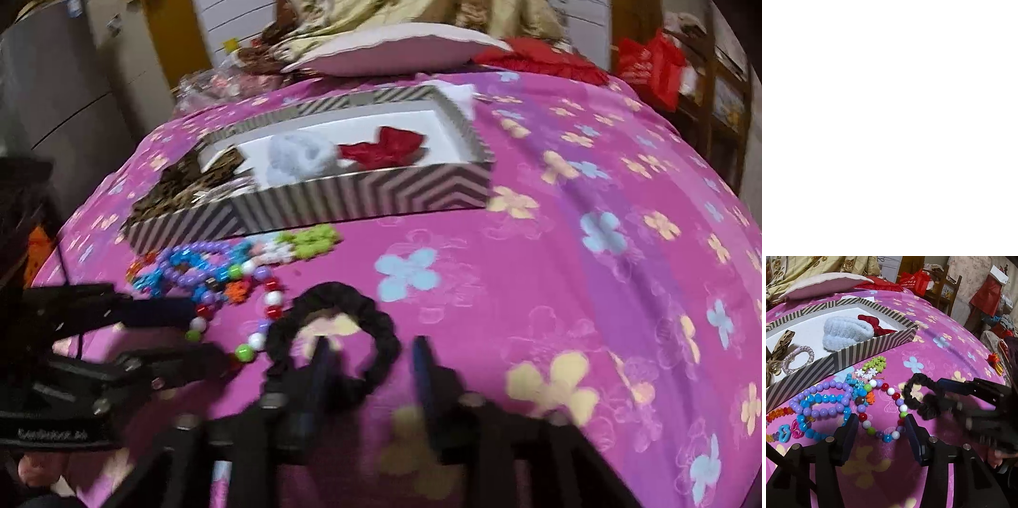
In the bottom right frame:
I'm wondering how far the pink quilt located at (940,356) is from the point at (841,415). 8.8 inches
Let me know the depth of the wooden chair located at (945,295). 39.1 inches
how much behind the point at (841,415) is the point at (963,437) 0.8 inches
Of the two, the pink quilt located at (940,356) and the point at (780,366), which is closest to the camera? the point at (780,366)
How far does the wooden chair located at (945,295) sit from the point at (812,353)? 58.1 inches
